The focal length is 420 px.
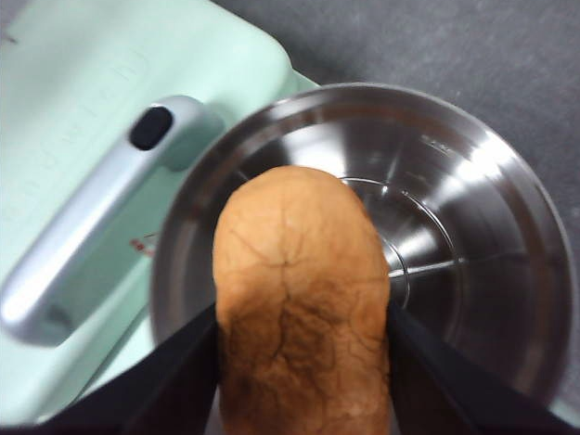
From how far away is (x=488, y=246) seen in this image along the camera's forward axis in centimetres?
17.0

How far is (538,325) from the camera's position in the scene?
148mm

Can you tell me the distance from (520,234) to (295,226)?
3.91 inches

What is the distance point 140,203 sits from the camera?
214 mm

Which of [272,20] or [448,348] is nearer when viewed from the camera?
[448,348]

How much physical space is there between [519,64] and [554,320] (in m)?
0.235

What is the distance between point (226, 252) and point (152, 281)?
2.77 inches

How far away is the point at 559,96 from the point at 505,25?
0.068 m

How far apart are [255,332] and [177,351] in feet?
0.058

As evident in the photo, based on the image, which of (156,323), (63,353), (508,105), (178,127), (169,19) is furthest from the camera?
(508,105)

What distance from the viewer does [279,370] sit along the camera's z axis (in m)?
0.097

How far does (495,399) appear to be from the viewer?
0.072 m

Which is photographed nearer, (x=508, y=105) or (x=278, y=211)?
(x=278, y=211)

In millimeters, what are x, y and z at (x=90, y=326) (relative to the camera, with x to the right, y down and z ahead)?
(-101, 56, 217)

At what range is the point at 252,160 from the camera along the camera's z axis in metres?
0.178

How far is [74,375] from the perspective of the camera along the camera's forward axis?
0.223m

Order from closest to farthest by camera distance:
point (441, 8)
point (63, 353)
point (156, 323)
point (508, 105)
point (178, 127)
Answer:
point (156, 323), point (178, 127), point (63, 353), point (508, 105), point (441, 8)

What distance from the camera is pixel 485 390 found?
75mm

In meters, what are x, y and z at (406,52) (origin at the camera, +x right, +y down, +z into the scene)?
(0.090, -0.127, 0.320)

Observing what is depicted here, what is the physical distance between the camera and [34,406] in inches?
8.42

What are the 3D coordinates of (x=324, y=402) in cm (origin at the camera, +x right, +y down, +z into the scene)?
(0.8, 4.2, 9.5)

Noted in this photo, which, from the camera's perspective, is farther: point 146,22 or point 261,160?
point 146,22

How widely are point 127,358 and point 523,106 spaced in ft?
1.023
